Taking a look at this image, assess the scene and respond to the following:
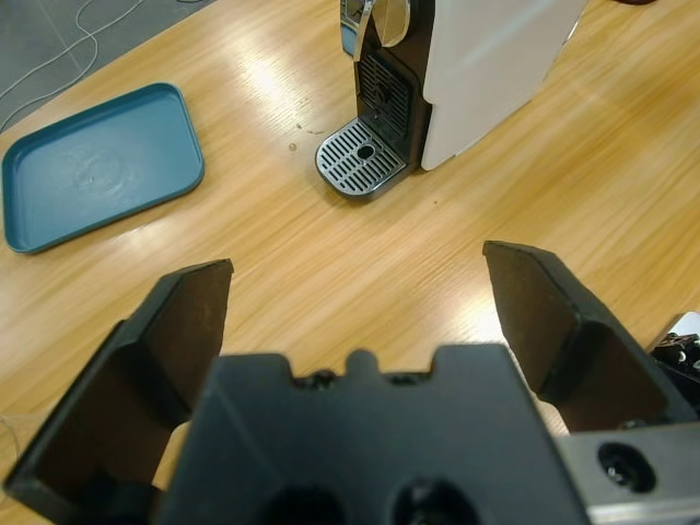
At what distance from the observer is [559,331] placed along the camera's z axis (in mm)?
80

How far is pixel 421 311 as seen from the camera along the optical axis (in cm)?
32.1

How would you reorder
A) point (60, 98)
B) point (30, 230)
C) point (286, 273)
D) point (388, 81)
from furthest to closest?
point (60, 98), point (30, 230), point (286, 273), point (388, 81)

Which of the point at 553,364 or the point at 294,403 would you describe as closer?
the point at 294,403

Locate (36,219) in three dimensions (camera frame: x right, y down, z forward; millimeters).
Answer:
(-374, -75, 370)

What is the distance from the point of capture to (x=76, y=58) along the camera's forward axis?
59.64 inches

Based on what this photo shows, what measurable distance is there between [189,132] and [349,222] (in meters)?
0.231

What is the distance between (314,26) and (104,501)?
0.544m

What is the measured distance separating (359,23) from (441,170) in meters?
0.182

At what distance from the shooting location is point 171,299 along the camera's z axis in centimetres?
8.7

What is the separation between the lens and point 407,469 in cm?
4.2

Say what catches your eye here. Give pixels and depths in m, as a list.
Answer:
- machine [492,66]: 0.271 m

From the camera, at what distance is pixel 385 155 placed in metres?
0.345

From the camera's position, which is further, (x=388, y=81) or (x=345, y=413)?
(x=388, y=81)

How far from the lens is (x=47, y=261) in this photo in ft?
1.166

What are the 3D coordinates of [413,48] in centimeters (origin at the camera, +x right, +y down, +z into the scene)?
(4.0, -16.6, 22.9)

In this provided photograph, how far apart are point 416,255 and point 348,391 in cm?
29.7

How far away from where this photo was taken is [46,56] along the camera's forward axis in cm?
154.0
